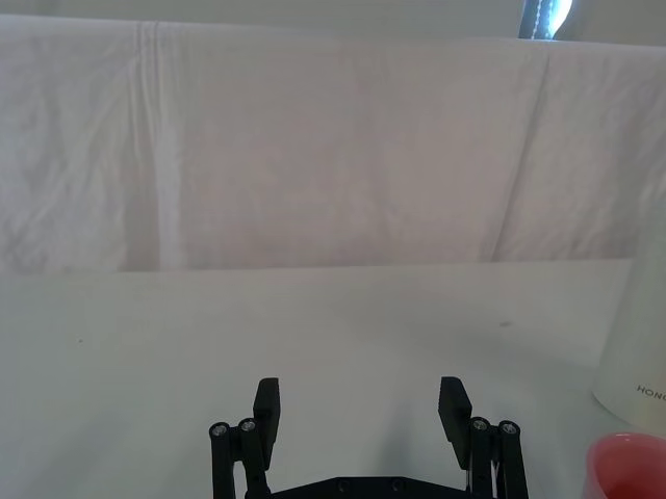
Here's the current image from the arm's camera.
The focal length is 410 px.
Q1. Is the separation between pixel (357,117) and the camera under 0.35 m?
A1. nope

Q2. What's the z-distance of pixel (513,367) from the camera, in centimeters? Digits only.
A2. 39.8

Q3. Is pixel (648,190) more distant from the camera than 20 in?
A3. yep

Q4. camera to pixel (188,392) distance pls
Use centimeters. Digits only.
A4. 35.6

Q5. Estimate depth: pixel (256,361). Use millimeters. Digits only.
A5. 395

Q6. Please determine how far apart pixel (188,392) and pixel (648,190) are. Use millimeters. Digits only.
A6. 720

